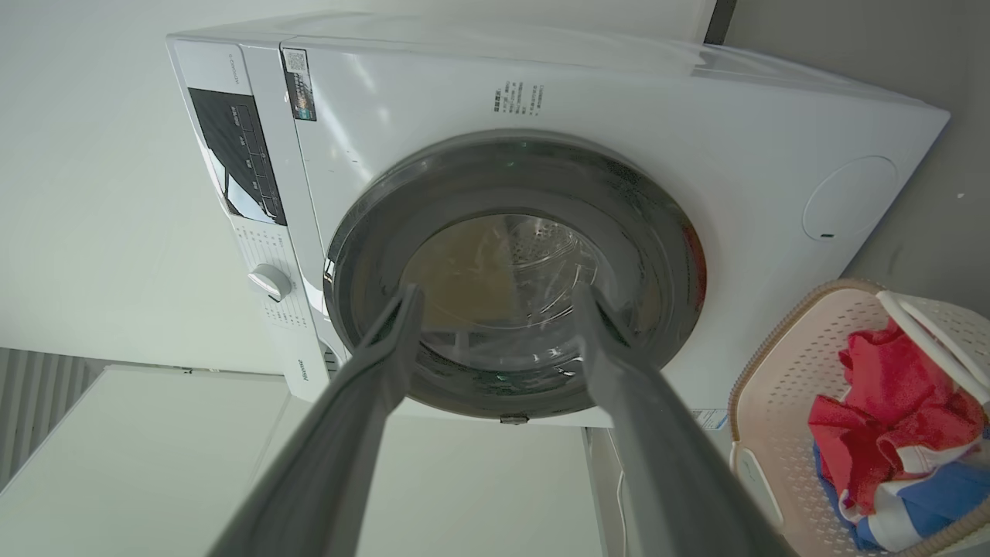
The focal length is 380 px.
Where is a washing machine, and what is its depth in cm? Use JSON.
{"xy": [493, 161], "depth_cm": 36.6}
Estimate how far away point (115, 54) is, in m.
1.015
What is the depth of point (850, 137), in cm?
39.4
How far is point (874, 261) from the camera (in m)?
0.485
